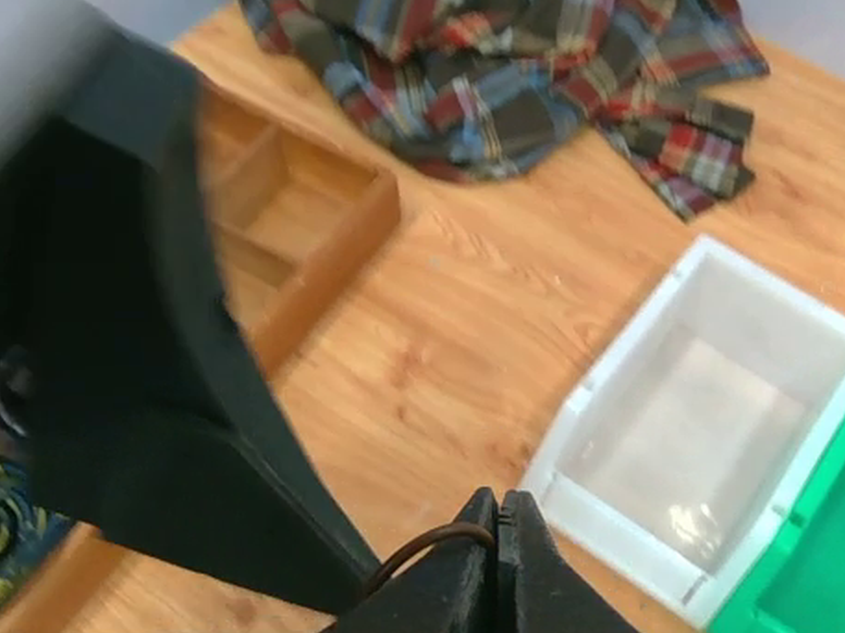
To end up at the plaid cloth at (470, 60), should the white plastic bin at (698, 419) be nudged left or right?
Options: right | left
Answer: left
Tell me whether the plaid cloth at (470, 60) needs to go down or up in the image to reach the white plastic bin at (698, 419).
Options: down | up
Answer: down
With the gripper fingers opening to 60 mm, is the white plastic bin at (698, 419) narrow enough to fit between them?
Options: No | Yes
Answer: No
